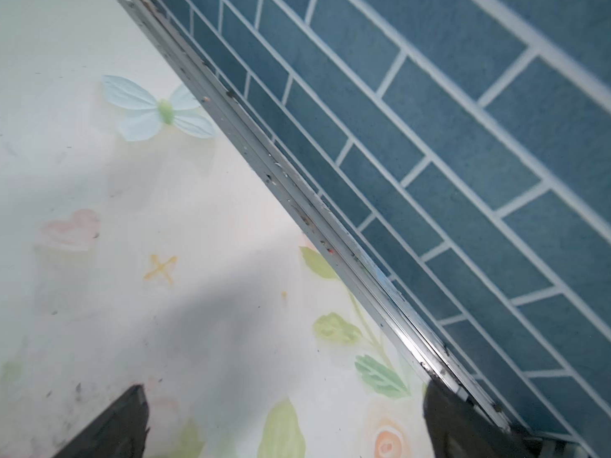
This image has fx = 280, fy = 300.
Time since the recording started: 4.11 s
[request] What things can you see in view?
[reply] Patterned white surface, metallic strip, blue brick pattern, dark gripper tips
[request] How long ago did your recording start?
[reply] My recording started 4.11 s ago.
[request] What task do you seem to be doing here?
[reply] Unclear; perhaps moving over a surface
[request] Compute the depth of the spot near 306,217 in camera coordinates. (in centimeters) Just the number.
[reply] 29.1
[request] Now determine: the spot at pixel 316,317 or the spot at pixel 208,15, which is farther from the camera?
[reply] spot at pixel 208,15
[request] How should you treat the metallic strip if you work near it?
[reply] Avoid scraping or bumping it
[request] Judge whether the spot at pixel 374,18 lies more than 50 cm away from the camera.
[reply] No
